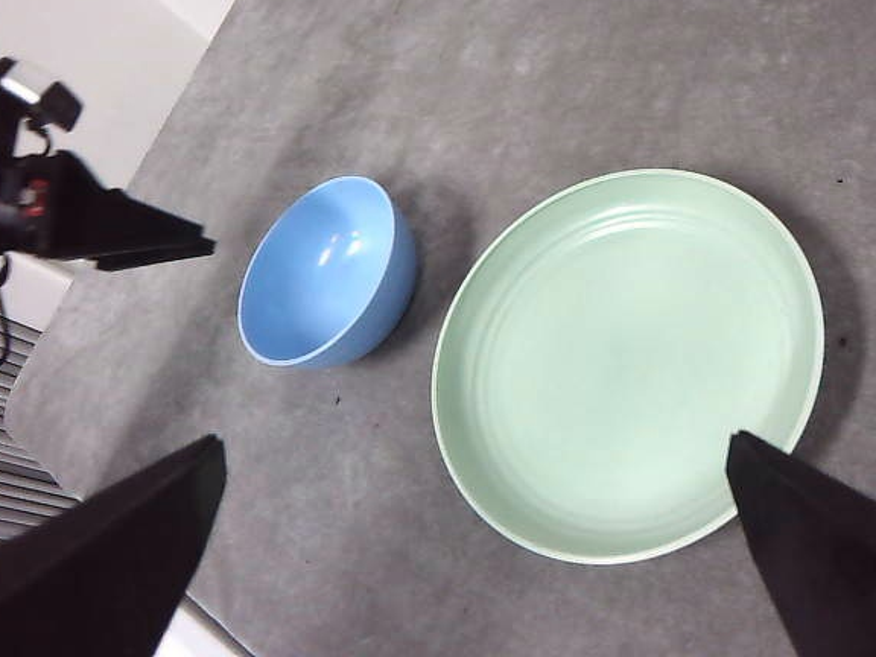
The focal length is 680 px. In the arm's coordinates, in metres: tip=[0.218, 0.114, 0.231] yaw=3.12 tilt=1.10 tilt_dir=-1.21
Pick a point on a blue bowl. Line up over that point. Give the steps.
Blue bowl: pixel (327, 288)
Spot straight below the gripper: (791, 624)
Gap right in the image: about -0.255 m
Gap up in the image: about 0.237 m
Image right, in the arm's axes = (cos(yaw), sin(yaw)) = (cos(3.12), sin(3.12)) = (-1.000, 0.022)
Image up, in the arm's axes = (-sin(yaw), cos(yaw)) = (-0.022, -1.000)
Move = gap right * image right + gap up * image up = -0.255 * (-1.000, 0.022) + 0.237 * (-0.022, -1.000) = (0.250, -0.243) m
New position = tip + move = (0.218, 0.114) + (0.250, -0.243) = (0.468, -0.129) m
Length of the move = sqrt(0.250^2 + (-0.243)^2) = 0.349 m
Lined up already (within 0.02 m)? 0.349 >= 0.02, so no
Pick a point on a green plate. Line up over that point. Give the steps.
Green plate: pixel (637, 323)
Spot straight below the gripper: (791, 624)
Gap right in the image: about -0.036 m
Gap up in the image: about 0.140 m
Image right, in the arm's axes = (cos(yaw), sin(yaw)) = (cos(3.12), sin(3.12)) = (-1.000, 0.022)
Image up, in the arm's axes = (-sin(yaw), cos(yaw)) = (-0.022, -1.000)
Move = gap right * image right + gap up * image up = -0.036 * (-1.000, 0.022) + 0.140 * (-0.022, -1.000) = (0.033, -0.141) m
New position = tip + move = (0.218, 0.114) + (0.033, -0.141) = (0.251, -0.027) m
Length of the move = sqrt(0.033^2 + (-0.141)^2) = 0.145 m
Lined up already (within 0.02 m)? 0.145 >= 0.02, so no
